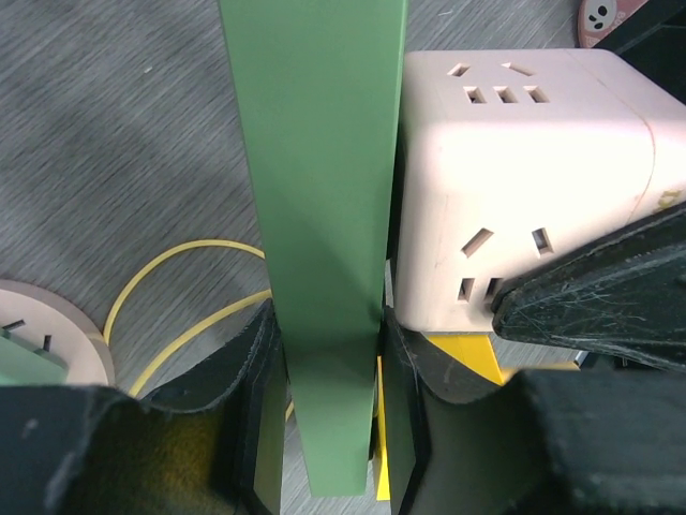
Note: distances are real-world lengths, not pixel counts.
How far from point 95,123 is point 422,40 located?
198 mm

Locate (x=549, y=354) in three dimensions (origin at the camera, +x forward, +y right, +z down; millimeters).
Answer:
(351, 172, 79)

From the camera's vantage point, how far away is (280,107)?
2.88 inches

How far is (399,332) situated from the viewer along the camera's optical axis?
11.0 centimetres

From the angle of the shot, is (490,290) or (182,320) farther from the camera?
(182,320)

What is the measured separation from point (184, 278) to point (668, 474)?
0.21 metres

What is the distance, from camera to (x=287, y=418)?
0.25 metres

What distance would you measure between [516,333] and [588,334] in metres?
0.02

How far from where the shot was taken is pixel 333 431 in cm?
15.7

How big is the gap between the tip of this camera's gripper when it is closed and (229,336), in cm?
10.3

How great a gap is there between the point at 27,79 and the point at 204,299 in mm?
124

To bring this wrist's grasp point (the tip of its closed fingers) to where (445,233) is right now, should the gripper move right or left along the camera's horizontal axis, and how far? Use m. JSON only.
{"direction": "right", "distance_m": 0.024}

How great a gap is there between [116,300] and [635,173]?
0.21 m

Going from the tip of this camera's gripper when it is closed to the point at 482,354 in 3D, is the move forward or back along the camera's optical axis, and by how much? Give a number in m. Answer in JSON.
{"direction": "forward", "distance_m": 0.049}

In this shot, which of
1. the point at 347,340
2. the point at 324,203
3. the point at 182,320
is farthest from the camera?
the point at 182,320

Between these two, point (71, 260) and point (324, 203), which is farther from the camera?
point (71, 260)

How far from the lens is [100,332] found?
19.9cm

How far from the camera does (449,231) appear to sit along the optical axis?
8.5 centimetres

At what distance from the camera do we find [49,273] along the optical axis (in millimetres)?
190

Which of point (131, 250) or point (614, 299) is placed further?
point (131, 250)

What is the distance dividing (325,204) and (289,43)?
32mm

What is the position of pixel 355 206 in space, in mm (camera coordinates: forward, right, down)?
(88, 2, -11)

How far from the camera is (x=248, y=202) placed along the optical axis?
228mm

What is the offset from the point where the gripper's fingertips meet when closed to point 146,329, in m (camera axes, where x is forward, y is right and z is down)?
(0.061, -0.096, 0.017)

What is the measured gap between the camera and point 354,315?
0.11 metres

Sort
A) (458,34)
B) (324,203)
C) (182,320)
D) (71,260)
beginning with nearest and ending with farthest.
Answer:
(324,203) → (71,260) → (182,320) → (458,34)

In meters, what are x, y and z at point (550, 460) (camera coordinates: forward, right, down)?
(0.035, 0.017, 0.017)
